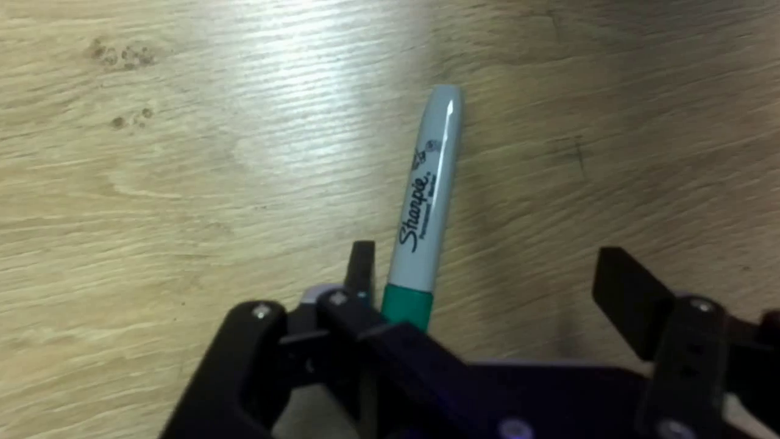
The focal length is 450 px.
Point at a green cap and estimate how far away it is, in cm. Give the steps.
Pixel: (407, 303)
Edge pixels: (383, 302), (430, 313)
Apparent size = sqrt((430 - 383)**2 + (313 - 302)**2) = 48 px
Physical size ~ 2.0 cm
Depth = focal length * physical size / apparent size = 450 * 2.0 / 48 = 18.8 cm
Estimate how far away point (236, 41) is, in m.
0.191
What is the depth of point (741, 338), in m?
0.112
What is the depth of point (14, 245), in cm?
17.6
